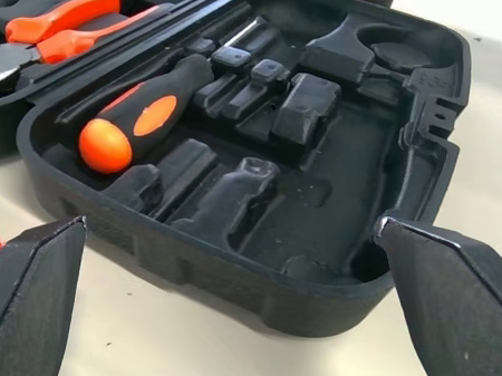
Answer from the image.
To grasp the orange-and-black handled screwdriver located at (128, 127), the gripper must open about 1 in.
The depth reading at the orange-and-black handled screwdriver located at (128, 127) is 7 in.
